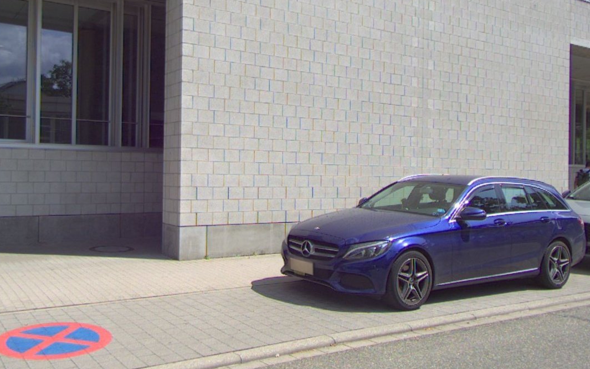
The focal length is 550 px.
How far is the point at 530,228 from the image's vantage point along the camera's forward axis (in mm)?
7696

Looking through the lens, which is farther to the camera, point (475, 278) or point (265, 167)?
point (265, 167)

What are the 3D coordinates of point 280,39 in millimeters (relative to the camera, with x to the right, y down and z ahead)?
(-272, -2469, 9633)

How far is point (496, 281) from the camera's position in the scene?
784 cm

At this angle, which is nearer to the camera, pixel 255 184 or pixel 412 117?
pixel 255 184

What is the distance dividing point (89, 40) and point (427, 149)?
8.31 m

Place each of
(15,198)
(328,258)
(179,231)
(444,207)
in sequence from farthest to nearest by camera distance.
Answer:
1. (15,198)
2. (179,231)
3. (444,207)
4. (328,258)

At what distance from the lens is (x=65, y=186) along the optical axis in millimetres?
9823

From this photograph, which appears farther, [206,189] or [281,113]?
[281,113]

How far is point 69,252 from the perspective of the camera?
313 inches

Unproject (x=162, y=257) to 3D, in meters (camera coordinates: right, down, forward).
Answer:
(-2.02, 1.07, 8.15)

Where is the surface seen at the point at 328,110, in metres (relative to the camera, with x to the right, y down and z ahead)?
(0.59, -1.33, 10.39)

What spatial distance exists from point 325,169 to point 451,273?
400 cm

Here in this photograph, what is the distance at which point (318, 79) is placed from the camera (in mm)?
10191

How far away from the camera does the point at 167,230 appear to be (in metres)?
8.64

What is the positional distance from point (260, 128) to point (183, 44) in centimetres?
195

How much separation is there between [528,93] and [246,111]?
839 centimetres

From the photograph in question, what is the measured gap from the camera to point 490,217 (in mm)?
7198

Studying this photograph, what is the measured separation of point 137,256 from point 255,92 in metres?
3.31

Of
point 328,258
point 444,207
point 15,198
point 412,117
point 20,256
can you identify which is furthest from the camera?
point 412,117

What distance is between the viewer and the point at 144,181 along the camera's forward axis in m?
10.8

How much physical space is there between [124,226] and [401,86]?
6282 millimetres

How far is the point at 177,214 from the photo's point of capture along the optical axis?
8498 millimetres
